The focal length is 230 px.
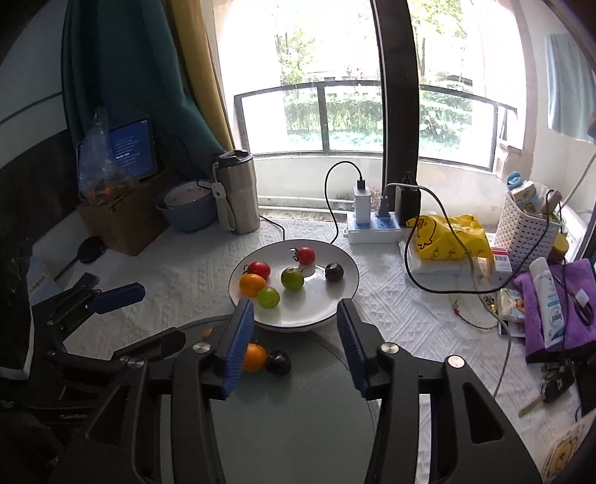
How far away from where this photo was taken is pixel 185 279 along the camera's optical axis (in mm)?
364

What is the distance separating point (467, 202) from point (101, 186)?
2.138m

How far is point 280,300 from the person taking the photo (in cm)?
30.4

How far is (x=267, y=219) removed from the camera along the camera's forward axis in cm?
51.1

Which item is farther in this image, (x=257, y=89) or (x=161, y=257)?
(x=257, y=89)

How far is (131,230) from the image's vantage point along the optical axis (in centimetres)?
41.3

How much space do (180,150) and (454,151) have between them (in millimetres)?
1920

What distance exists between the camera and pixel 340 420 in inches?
6.58

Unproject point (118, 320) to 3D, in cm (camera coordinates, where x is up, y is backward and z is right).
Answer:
(-13.2, -28.3, -30.0)

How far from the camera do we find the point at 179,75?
301 millimetres

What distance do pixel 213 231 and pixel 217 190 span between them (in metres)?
0.120

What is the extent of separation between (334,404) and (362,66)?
6.318ft

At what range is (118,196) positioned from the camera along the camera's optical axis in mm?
393

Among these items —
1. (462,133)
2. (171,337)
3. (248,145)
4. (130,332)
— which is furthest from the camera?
(248,145)

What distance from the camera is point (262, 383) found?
0.210 m

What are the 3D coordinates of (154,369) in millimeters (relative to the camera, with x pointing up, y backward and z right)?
(-48, -65, -54)

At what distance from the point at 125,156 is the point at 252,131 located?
1.649 m

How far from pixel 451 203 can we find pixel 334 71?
1385 millimetres

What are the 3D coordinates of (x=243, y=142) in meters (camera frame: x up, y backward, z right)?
(0.917, -1.951, -0.496)

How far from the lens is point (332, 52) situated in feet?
4.234

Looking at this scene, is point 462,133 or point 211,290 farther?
point 462,133

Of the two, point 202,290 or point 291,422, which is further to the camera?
point 202,290

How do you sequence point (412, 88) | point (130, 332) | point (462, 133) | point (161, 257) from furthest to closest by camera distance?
point (462, 133), point (161, 257), point (412, 88), point (130, 332)
